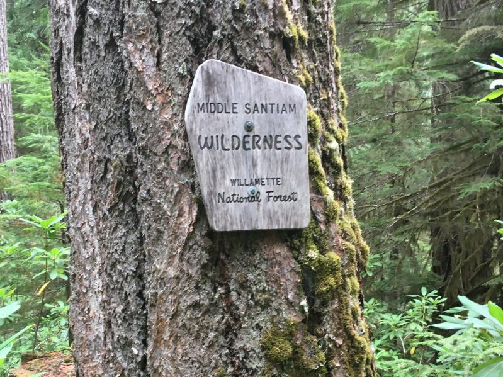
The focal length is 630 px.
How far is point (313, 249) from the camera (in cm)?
197.5
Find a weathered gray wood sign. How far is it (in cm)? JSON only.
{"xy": [248, 149], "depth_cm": 191.4}
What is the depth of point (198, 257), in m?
1.90
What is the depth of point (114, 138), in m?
1.95
